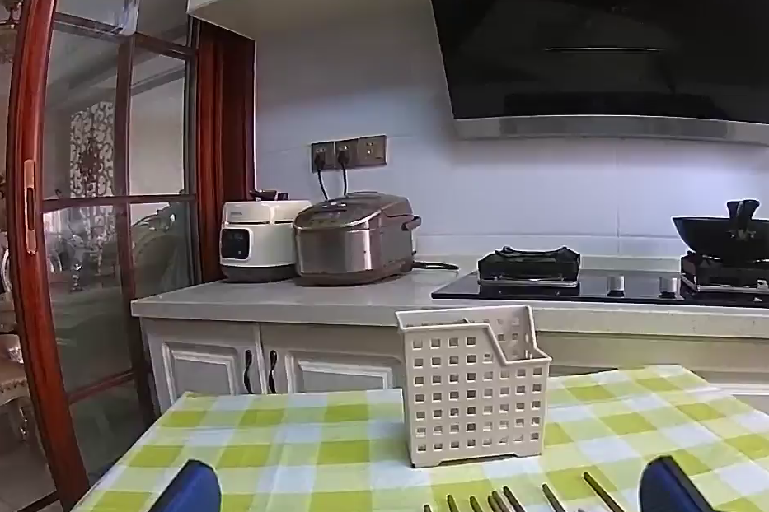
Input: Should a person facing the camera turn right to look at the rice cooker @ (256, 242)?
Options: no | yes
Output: yes
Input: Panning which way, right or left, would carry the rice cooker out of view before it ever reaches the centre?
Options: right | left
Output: right
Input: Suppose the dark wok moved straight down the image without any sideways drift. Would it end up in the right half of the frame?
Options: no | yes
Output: yes
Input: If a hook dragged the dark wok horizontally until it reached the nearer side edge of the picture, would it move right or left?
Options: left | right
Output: right
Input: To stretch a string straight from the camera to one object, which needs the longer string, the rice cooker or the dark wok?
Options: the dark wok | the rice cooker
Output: the rice cooker
